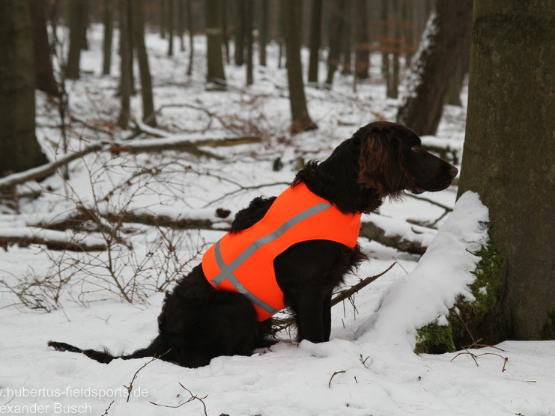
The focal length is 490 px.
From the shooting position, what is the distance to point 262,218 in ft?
11.0

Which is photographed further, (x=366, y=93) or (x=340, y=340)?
(x=366, y=93)

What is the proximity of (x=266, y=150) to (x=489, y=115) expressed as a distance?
8.17m

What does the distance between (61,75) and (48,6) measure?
6.14 ft

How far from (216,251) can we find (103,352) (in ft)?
3.63

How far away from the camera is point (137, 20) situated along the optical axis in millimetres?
13649

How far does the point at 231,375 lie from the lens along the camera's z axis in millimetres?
2891

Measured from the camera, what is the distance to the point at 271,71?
1091 inches

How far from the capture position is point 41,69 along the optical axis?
14713mm

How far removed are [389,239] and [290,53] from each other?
29.8ft

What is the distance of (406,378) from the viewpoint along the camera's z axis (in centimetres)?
268

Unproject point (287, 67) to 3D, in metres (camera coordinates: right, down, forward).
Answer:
(0.28, -3.96, 13.67)

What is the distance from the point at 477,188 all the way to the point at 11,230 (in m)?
5.02

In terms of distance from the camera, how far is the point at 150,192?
28.3 feet

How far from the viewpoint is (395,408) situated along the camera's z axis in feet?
7.77

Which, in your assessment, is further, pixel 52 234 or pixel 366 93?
pixel 366 93

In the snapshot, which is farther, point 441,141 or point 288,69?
point 288,69

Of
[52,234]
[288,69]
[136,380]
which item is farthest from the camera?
[288,69]

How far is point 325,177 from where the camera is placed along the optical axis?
324cm

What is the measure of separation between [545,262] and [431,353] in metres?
0.98

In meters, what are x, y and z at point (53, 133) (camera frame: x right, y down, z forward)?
(-5.68, -1.90, 12.71)

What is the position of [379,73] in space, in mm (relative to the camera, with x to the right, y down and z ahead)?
(6814, -8992, 32091)

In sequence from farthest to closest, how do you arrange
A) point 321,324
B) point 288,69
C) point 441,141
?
point 288,69 > point 441,141 > point 321,324
